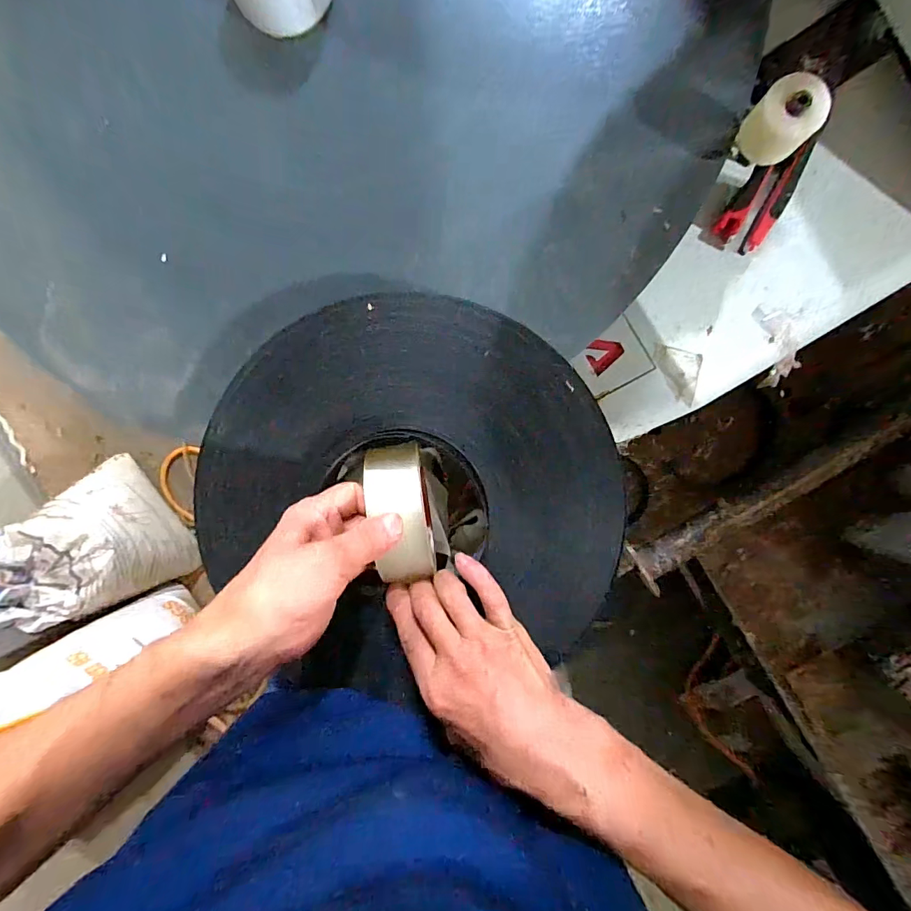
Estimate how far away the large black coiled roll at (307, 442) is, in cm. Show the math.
Endpoints: (193, 501), (625, 501)
Real size ≈ 34.4 cm
Apparent size = 625 - 193 = 432 px
Focal length ≈ 440 px
Distance = focal length * real size / apparent size = 440 * 34.4 / 432 = 35.0 cm
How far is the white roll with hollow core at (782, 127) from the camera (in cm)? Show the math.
Endpoints: (740, 156), (825, 81)
Real size ≈ 7.5 cm
Apparent size = sqrt((825 - 740)^2 + (156 - 81)^2) = 113 px
Distance = focal length * real size / apparent size = 440 * 7.5 / 113 = 29.2 cm
